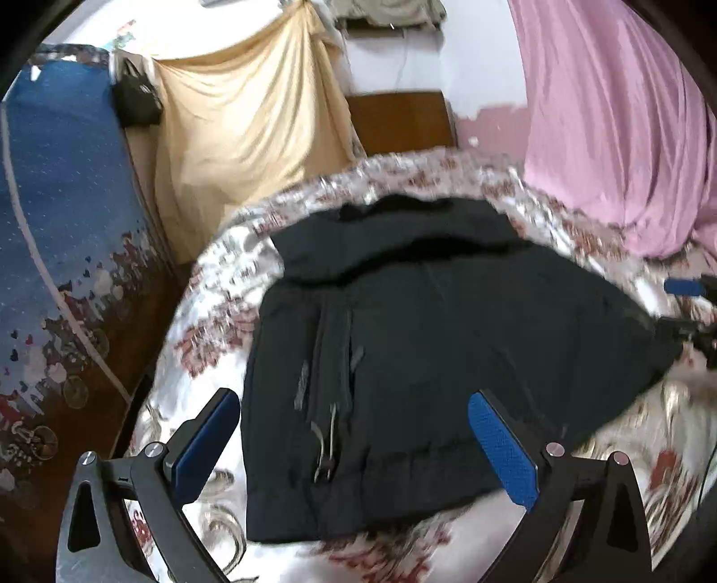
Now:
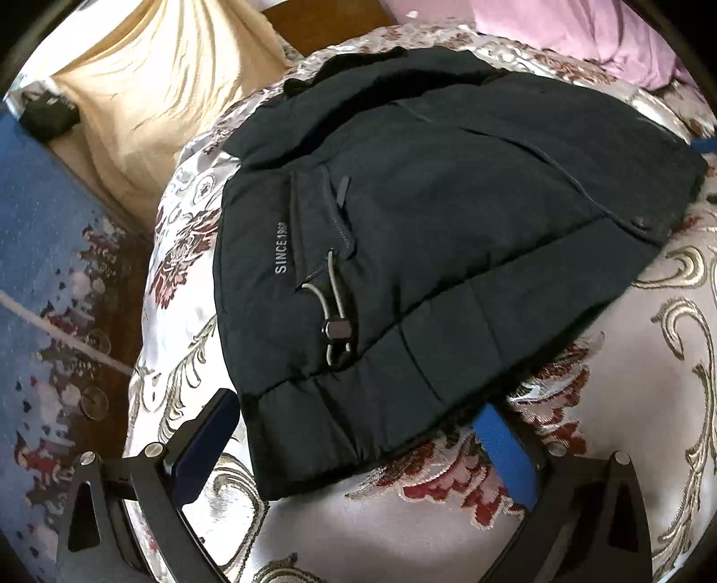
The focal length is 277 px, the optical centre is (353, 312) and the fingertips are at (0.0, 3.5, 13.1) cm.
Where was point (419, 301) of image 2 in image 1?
[377, 460]
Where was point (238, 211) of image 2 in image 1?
[274, 330]
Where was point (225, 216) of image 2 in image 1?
[262, 327]
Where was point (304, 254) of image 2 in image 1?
[316, 396]
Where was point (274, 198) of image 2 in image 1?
[304, 332]
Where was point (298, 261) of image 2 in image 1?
[311, 400]
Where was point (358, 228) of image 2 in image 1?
[358, 394]
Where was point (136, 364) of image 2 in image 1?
[147, 401]
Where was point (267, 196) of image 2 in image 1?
[299, 326]
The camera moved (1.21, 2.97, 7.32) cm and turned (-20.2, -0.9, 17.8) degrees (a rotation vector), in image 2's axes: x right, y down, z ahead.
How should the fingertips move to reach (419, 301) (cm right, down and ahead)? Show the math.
In image 1: (377, 460)
Lens distortion: too large to triangulate
Depth ≈ 10.0 cm
Right of the camera = (x − centre x) × depth ÷ focal length = (419 − 353) × 10.0 ÷ 277 = 2.4 cm
Down from the camera = (y − centre y) × depth ÷ focal length = (301 − 312) × 10.0 ÷ 277 = -0.4 cm
Offset = (right, down, depth) − fingertips = (2.4, -0.4, 10.0) − (0.0, 3.5, 13.1) = (2.4, -3.9, -3.1) cm
Between the fingers? no
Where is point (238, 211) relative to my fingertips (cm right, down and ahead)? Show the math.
In image 1: (274, 330)
Lens distortion: too large to triangulate
Depth ≈ 21.2 cm
Right of the camera ≈ -9.9 cm
Down from the camera ≈ -8.6 cm
Offset = (right, down, depth) − fingertips = (-9.9, -8.6, 21.2) − (0.0, 3.5, 13.1) = (-9.9, -12.1, 8.1) cm
Between the fingers? no
